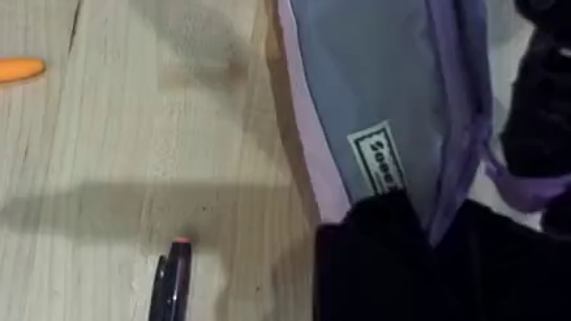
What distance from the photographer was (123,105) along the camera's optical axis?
9.63 inches

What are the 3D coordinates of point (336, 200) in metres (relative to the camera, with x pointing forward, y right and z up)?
(0.202, 0.022, -0.017)

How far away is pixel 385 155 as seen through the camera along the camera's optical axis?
187 millimetres

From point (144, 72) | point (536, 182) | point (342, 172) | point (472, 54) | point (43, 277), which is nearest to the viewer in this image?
point (536, 182)

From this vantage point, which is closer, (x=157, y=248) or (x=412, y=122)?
(x=412, y=122)

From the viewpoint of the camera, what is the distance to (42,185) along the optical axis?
0.760 ft

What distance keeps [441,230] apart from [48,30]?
8.33 inches

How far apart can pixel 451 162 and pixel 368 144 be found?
3.5cm

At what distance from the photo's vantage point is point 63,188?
0.233 meters

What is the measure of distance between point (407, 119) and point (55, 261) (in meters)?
0.173

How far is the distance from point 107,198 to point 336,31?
136mm

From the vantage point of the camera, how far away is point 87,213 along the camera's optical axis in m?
0.233

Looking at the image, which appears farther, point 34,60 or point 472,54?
point 34,60

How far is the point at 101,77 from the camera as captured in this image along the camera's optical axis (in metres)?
0.245

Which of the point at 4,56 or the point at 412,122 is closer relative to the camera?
the point at 412,122

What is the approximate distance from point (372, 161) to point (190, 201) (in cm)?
9.9

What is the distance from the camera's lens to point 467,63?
0.169 m

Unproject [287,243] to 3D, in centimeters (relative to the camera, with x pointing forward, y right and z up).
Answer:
(24.6, 0.1, -4.3)

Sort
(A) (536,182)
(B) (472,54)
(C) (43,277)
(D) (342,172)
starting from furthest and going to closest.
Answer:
(C) (43,277), (D) (342,172), (B) (472,54), (A) (536,182)

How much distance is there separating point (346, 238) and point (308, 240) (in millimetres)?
93

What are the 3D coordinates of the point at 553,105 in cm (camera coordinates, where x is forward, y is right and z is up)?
(12.7, 7.3, 1.5)

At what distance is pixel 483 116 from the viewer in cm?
16.8

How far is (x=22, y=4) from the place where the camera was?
0.245m
